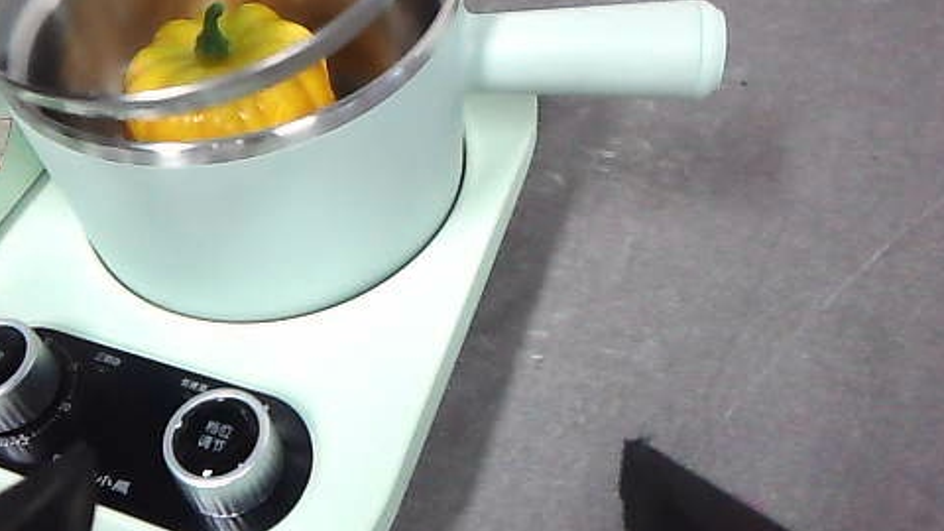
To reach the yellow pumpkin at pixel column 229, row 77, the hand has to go left.
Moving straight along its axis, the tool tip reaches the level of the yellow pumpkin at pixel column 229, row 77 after 13.3 cm.
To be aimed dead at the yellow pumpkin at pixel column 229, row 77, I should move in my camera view up.
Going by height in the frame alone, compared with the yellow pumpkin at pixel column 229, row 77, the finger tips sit lower.
